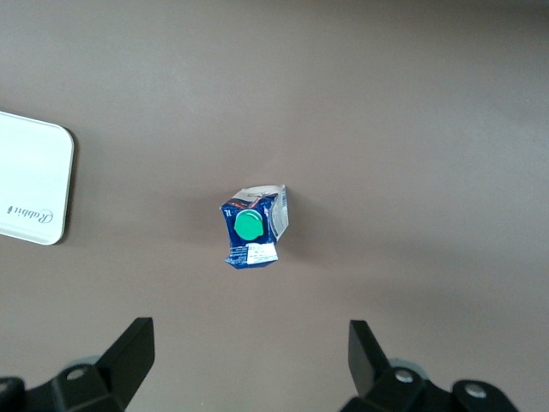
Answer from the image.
Could you check which is nearer to the camera, pixel 145,240 or pixel 70,380?
Answer:
pixel 70,380
The milk @ 254,228 — depth? Answer in centimeters. Roughly is fine. Just the number.
Answer:
37
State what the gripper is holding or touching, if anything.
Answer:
The gripper isn't holding or touching anything.
Distance from pixel 176,87 to the milk @ 254,228? Answer in centimeters. Roughly is fine. Just the number.
Answer:
32
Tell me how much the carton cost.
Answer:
Can't tell from the photo.
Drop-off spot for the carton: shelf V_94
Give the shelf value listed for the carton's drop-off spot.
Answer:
Shelf V_94
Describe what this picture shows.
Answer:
A small blue and white carton with a green cap sits on a plain greyish surface, with part of a white object at the left and two black gripper fingers at the bottom.
